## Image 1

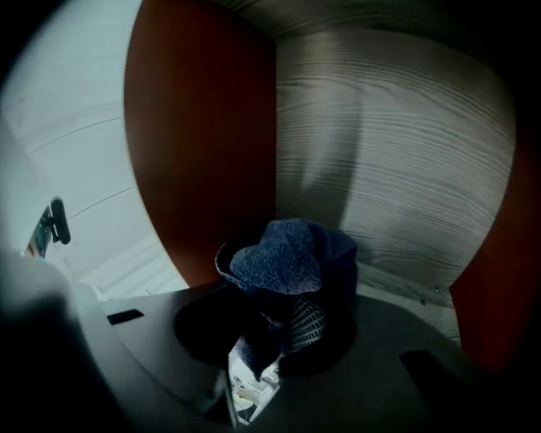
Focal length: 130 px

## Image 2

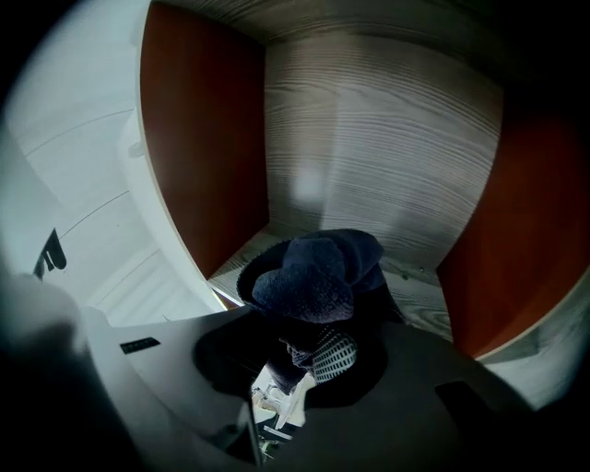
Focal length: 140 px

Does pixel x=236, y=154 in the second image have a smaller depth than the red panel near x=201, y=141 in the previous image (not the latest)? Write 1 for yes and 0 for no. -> 0
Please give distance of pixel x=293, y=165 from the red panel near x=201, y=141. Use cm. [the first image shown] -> Roughly 9.4 cm.
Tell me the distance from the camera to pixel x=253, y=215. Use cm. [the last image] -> Roughly 17.6 cm.
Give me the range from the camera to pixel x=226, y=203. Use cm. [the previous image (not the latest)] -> Roughly 9.9 cm.
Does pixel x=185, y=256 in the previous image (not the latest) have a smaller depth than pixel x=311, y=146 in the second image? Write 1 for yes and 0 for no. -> 1
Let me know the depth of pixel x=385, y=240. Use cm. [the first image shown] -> Roughly 10.9 cm.
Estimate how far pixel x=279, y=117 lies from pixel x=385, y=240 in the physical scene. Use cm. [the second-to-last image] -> Roughly 17.1 cm.
